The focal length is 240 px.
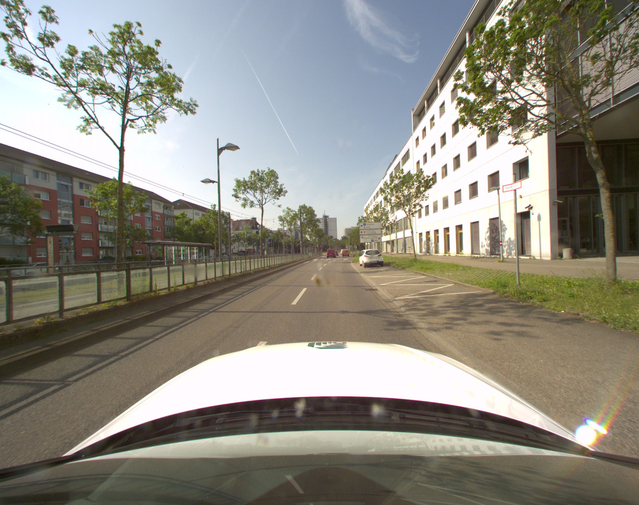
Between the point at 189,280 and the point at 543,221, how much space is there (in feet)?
62.7

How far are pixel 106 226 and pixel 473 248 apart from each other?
55.9 m

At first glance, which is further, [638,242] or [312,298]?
[638,242]

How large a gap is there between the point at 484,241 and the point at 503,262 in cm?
700

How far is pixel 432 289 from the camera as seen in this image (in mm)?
8410

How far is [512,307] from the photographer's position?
18.1 ft

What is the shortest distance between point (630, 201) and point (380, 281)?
1893cm

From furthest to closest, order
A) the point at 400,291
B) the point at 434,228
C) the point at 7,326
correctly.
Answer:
the point at 434,228
the point at 400,291
the point at 7,326

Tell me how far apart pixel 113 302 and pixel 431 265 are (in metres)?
15.4

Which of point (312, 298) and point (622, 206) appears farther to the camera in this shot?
point (622, 206)

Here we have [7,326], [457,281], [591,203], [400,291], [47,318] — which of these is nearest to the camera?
[7,326]

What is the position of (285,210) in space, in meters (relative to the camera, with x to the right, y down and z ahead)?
(-5.30, -5.47, 32.49)

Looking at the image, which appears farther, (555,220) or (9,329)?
(555,220)

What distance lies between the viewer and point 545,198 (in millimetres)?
14195

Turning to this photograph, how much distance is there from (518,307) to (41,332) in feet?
30.4

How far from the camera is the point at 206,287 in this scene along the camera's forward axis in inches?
360

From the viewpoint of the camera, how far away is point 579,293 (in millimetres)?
5414

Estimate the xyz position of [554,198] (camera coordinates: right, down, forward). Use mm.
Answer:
(13392, -3028, 13904)

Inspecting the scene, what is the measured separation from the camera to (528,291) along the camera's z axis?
6.16 m

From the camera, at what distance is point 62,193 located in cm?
3747

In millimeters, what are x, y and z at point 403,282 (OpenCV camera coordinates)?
(3574, 1385, 10708)

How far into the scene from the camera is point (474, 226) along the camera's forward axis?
2199 centimetres

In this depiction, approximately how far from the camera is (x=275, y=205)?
1951 cm
